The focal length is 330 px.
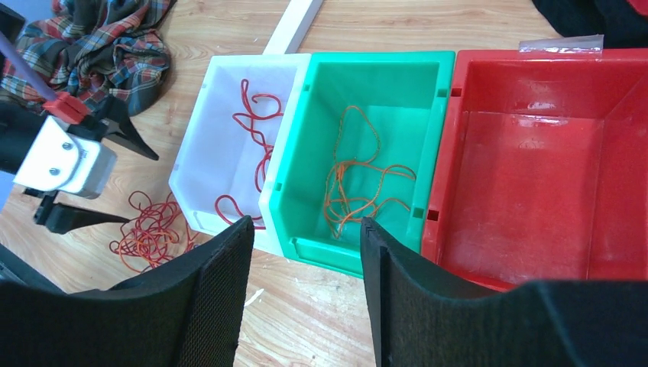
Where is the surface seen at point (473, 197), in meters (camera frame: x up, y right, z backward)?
(-0.014, 0.130, -0.279)

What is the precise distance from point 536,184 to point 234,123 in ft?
0.991

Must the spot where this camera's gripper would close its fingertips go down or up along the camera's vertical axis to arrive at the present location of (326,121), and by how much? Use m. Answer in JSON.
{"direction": "up", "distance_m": 0.077}

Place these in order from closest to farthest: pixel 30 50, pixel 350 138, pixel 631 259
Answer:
pixel 631 259
pixel 350 138
pixel 30 50

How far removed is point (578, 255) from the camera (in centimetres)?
24.1

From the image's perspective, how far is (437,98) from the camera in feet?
0.774

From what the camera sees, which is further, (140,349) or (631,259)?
(631,259)

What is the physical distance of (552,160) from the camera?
0.864 feet

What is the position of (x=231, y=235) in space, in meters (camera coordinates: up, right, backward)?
(-0.019, -0.031, -0.115)

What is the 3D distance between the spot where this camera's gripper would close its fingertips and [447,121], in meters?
0.137

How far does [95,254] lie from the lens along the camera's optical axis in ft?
1.484

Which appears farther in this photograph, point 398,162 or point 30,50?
point 30,50

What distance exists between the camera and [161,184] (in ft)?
1.431

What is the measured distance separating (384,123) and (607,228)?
19.2cm

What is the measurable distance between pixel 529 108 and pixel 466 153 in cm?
6.0

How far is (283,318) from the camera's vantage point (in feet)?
1.049

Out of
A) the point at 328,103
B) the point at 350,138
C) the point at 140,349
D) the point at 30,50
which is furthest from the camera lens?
the point at 30,50

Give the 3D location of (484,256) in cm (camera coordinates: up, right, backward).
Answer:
(-6.1, 13.3, -26.5)

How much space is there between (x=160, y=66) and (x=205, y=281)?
484 mm

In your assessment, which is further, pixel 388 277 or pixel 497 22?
pixel 497 22

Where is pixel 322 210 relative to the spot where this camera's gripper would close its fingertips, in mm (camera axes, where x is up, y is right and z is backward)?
(-9, 7, -179)

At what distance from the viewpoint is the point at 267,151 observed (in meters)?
0.377

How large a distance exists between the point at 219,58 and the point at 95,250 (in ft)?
1.074

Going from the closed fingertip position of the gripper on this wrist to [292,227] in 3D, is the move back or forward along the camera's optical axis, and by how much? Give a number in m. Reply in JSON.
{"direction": "forward", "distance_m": 0.136}

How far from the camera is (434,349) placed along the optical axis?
5.8 cm

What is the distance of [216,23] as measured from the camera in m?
0.480

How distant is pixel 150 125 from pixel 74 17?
21.0 cm
